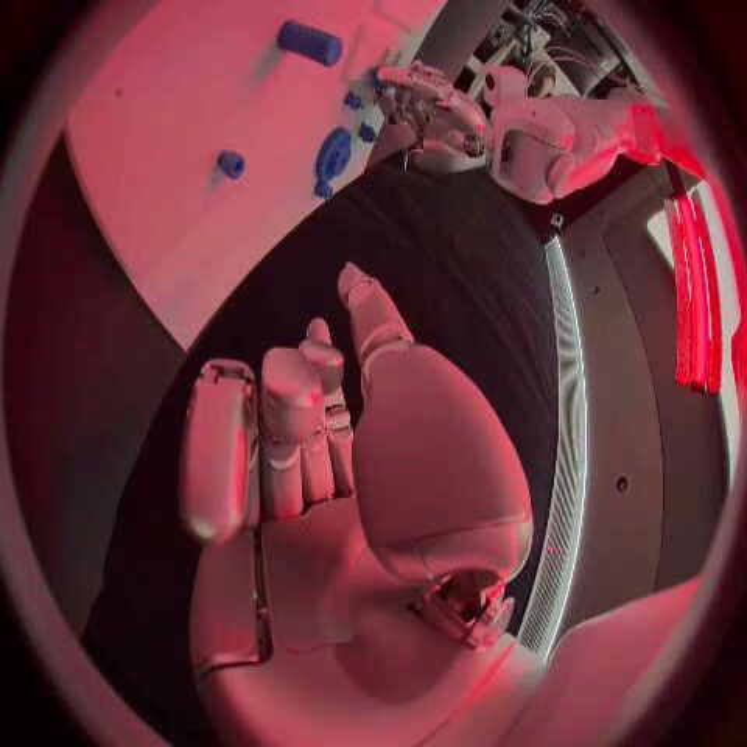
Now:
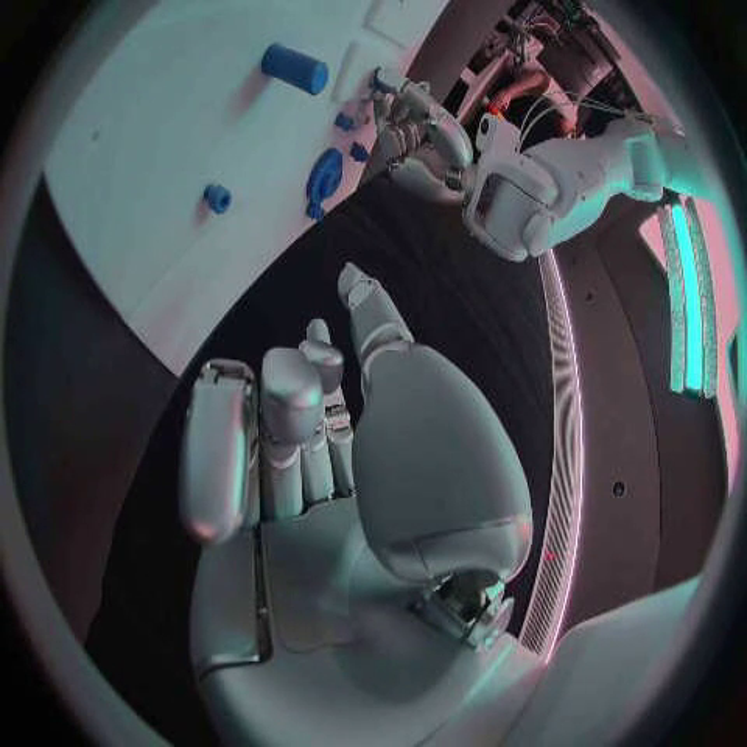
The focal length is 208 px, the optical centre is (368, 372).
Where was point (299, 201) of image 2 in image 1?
[309, 177]
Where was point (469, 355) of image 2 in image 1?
[475, 344]
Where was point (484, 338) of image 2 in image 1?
[490, 328]
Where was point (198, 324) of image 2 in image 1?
[207, 292]
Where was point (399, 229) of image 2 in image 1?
[406, 217]
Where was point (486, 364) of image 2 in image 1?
[492, 355]
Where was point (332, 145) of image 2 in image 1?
[341, 124]
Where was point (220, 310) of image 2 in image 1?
[229, 281]
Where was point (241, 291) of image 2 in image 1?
[250, 265]
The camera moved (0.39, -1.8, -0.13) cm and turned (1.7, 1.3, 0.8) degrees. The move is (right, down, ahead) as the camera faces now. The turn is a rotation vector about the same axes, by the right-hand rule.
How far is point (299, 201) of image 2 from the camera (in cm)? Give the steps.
In image 1: (309, 177)
Lens distortion: too large to triangulate
Estimated depth ≈ 21.4 cm
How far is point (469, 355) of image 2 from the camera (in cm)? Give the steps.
In image 1: (475, 344)
Lens distortion: too large to triangulate
Estimated depth ≈ 84.6 cm
